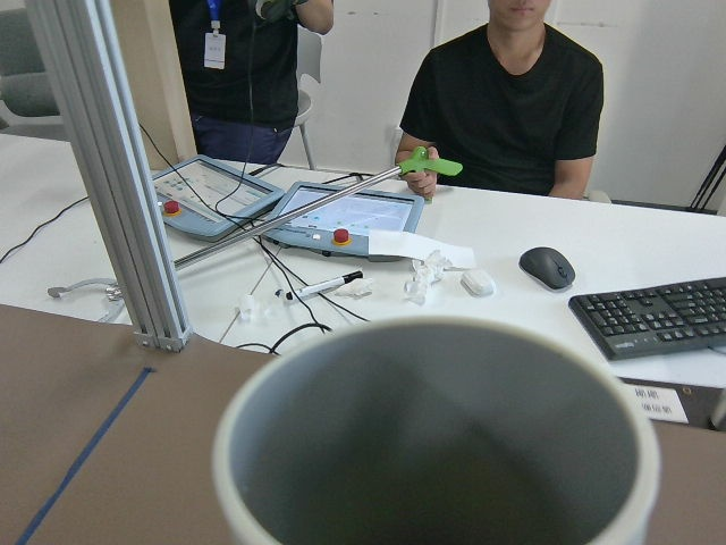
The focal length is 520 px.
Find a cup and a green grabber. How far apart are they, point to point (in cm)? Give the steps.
Cup: pixel (422, 430), depth ≈ 14.5 cm
Green grabber: pixel (420, 161), depth ≈ 112.0 cm
Gap across the image ≈ 29.5 cm
Depth gap = 112.0 - 14.5 = 97.5 cm
Straight-line distance = sqrt(gap across the image^2 + depth gap^2) = sqrt(29.5^2 + 97.5^2) = 101.9 cm
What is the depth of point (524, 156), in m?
1.312
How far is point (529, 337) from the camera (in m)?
0.125
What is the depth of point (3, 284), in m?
0.934
